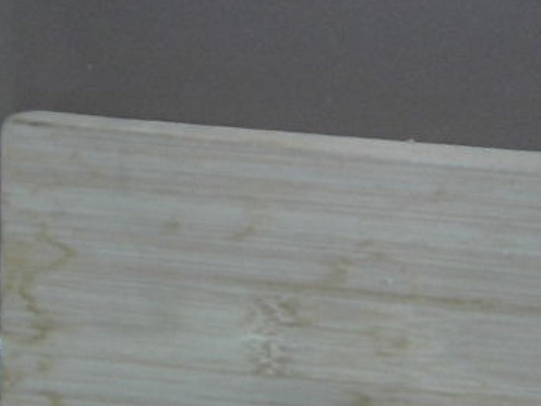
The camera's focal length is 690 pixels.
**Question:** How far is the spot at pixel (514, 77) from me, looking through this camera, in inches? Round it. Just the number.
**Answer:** 7

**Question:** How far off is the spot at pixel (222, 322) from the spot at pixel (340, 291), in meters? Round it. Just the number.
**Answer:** 0.03

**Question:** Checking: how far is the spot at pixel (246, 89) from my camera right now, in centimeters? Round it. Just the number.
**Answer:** 19

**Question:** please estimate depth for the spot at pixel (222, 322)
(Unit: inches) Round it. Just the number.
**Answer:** 7

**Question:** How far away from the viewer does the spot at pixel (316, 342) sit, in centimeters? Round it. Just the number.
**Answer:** 18

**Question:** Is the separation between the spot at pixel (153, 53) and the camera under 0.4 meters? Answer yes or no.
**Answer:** yes

